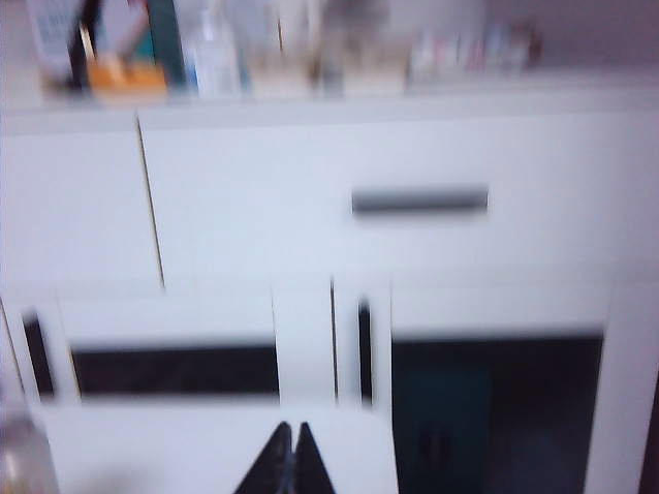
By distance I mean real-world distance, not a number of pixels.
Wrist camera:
- d(pixel column 134, row 33, pixel column 110, row 260): 0.560 m
- pixel column 564, row 423 vs pixel column 90, row 41 closest: Pixel column 564, row 423
- real distance pixel column 564, row 423 to pixel column 43, row 373: 0.660 m
- Distance (pixel column 356, row 480, pixel column 90, row 41): 0.748 m
- farthest of pixel column 43, row 373 and pixel column 134, row 33: Pixel column 134, row 33
- depth of pixel column 356, row 480: 0.410 m
- pixel column 499, row 336 camera depth: 0.564 m
